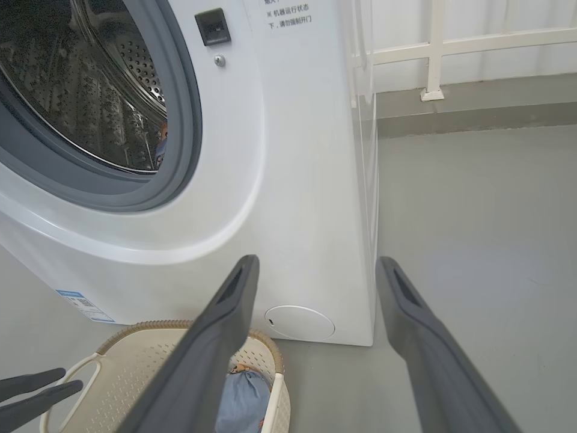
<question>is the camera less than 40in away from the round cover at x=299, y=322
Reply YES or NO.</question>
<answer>YES</answer>
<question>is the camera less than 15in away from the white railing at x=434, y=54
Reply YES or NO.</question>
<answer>NO</answer>
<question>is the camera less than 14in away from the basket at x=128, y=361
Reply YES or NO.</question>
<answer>NO</answer>
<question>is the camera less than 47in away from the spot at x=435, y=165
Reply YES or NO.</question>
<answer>YES</answer>
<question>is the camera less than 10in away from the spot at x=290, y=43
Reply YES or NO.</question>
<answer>YES</answer>
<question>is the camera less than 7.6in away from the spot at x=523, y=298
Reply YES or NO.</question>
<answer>NO</answer>
